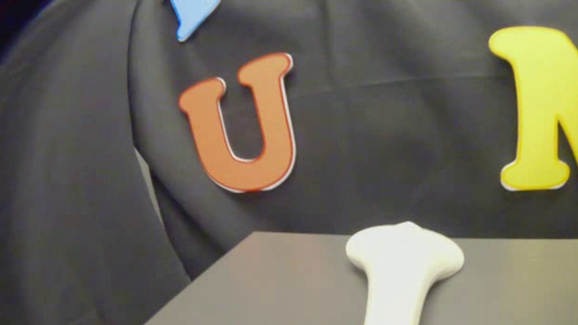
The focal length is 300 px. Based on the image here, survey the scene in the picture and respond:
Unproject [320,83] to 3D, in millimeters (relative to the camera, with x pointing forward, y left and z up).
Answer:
(496, -42, 154)

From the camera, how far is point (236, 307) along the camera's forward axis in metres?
0.26

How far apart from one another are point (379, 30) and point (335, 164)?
0.27 metres

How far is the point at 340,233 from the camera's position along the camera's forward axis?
1.753 ft

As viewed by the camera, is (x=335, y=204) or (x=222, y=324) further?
(x=335, y=204)

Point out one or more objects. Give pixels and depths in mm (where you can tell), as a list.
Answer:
- flat grey counter [543,296]: 149 mm
- white garment steamer [394,324]

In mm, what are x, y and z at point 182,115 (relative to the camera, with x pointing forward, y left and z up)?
(654, 255, 132)

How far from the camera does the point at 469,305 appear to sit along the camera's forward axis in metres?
0.17

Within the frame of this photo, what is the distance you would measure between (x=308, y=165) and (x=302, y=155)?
2.2 cm

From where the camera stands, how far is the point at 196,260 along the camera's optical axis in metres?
0.74

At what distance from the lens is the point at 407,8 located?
399 mm

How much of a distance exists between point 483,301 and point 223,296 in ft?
0.84

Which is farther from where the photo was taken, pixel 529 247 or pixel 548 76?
pixel 548 76

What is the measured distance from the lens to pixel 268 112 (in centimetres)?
54.6

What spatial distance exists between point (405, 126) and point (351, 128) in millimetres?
88

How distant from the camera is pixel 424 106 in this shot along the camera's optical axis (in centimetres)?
42.8

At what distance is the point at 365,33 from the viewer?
0.44m

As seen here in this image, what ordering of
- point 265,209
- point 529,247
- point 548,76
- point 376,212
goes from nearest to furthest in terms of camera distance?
1. point 529,247
2. point 548,76
3. point 376,212
4. point 265,209
